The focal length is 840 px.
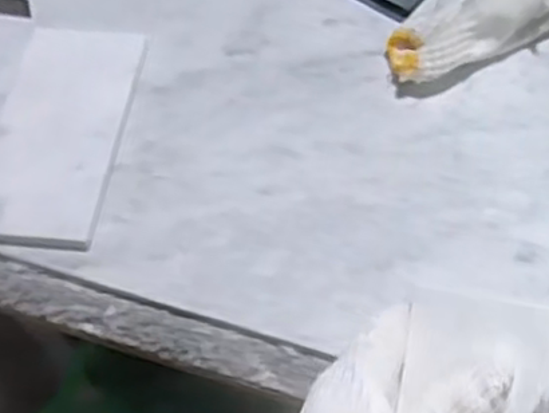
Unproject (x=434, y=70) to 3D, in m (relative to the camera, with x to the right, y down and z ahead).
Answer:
(0.099, -0.084, 0.511)

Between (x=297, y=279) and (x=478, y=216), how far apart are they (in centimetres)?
11.2

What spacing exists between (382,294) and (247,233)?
0.279ft

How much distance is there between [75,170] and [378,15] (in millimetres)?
220

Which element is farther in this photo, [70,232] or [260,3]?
[260,3]

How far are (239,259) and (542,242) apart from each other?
17.3cm

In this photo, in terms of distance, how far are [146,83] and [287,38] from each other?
3.82 inches

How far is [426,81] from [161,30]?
18.3 centimetres

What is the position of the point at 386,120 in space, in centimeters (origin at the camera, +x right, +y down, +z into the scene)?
(7.0, -5.4, 52.5)

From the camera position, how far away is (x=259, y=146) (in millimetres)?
522

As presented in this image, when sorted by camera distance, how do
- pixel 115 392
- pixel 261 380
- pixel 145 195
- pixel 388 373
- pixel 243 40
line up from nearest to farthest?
pixel 388 373 → pixel 261 380 → pixel 145 195 → pixel 243 40 → pixel 115 392

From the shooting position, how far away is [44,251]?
498 mm

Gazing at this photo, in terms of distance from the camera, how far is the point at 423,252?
478mm

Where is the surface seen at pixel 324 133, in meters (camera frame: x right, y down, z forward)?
(0.031, -0.045, 0.524)

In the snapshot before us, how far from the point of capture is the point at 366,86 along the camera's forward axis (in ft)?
1.759

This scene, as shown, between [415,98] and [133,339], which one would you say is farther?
[415,98]

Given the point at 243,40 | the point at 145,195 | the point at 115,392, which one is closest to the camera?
the point at 145,195

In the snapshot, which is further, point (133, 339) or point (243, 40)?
point (243, 40)

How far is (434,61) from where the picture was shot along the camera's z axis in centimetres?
51.0

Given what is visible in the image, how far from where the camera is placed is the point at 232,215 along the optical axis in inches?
19.64

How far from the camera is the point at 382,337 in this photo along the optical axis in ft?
1.178

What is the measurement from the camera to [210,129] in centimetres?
53.4

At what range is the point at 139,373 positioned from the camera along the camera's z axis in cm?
90.3
